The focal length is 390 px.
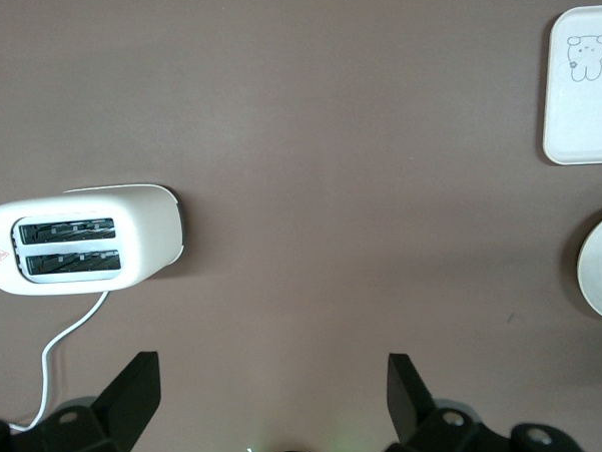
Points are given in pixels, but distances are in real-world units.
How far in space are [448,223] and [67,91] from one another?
647 mm

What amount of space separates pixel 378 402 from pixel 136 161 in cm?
58.1

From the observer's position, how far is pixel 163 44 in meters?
0.599

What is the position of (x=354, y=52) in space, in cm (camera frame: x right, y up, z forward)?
(8.0, 26.3, 59.0)

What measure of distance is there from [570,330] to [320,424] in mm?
456

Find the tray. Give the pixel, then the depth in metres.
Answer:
(580, 96), 0.583 metres

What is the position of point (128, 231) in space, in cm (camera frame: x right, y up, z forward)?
(-21.5, -0.6, 48.1)

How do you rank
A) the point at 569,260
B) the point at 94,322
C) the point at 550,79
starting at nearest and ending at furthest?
the point at 550,79
the point at 569,260
the point at 94,322

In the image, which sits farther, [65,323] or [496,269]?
[65,323]

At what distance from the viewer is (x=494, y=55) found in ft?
1.909

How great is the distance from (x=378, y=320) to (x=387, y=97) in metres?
0.360

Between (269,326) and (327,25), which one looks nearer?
(327,25)

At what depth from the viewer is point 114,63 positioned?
0.606 metres

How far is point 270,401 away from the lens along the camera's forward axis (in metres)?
0.687

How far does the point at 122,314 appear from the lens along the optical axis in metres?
0.673

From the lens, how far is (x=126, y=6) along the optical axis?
592 millimetres

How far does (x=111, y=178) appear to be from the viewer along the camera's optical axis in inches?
25.04

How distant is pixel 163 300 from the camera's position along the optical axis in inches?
26.22
